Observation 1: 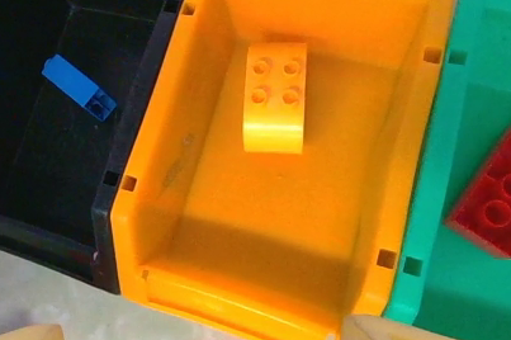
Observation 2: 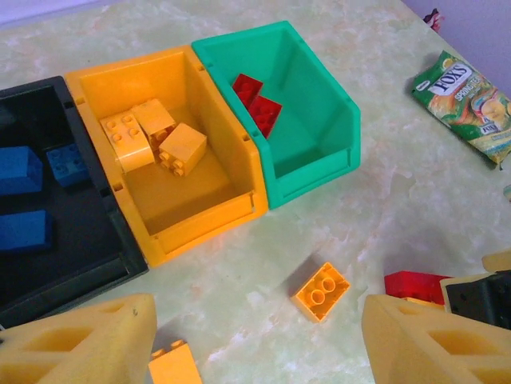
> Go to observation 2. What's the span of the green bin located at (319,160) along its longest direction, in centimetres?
18.5
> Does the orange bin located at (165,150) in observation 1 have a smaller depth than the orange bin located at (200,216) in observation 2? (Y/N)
Y
